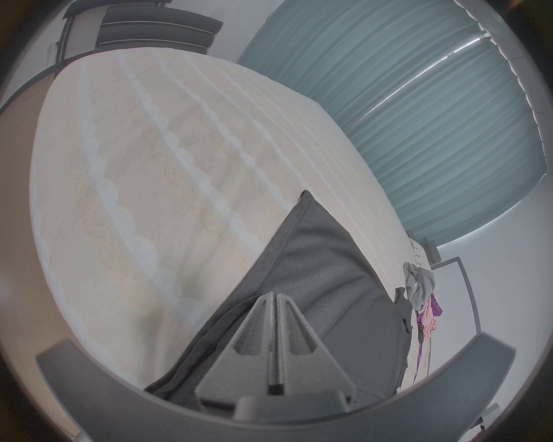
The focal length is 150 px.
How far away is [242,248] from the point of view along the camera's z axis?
5.22 inches

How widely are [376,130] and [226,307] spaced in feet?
5.678

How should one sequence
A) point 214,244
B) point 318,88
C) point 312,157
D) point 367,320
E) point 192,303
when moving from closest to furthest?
point 192,303 < point 214,244 < point 367,320 < point 312,157 < point 318,88

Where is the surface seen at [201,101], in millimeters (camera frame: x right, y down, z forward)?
(-113, -183, 175)

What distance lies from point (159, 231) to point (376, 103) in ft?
5.825

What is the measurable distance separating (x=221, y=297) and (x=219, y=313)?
0.039 ft

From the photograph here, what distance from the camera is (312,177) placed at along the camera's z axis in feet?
0.895

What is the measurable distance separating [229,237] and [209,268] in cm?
3.2

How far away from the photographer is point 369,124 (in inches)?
44.81

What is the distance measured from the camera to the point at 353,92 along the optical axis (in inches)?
41.54

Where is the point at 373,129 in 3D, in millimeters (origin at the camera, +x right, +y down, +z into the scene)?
(945, -894, 1145)

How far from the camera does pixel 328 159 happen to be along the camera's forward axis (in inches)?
15.33

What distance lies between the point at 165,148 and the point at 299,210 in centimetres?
17.1

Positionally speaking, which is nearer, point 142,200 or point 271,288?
point 142,200

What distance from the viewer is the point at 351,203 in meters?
0.354

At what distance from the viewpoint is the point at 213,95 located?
0.199 meters

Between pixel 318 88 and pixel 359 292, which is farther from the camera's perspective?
pixel 318 88

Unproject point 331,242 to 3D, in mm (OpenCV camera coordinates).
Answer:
(83, 32, 212)

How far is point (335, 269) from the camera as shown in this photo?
0.647 feet

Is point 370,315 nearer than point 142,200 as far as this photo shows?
No

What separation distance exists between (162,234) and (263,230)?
94 mm

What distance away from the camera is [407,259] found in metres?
0.673

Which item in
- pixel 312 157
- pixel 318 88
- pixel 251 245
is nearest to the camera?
pixel 251 245
